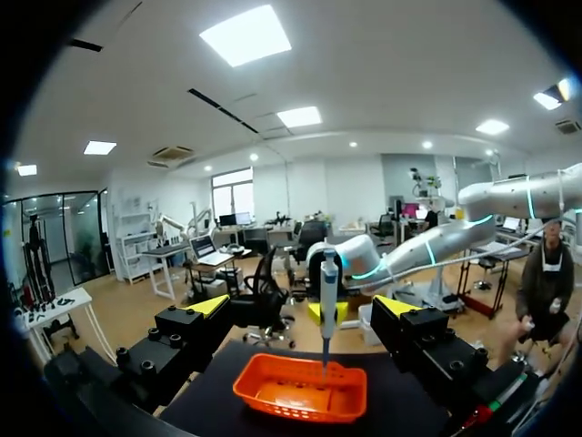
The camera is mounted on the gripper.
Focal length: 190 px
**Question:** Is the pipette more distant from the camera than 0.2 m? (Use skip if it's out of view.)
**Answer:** Yes.

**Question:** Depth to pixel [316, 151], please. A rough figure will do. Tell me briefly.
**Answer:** I'd estimate 4.5 m.

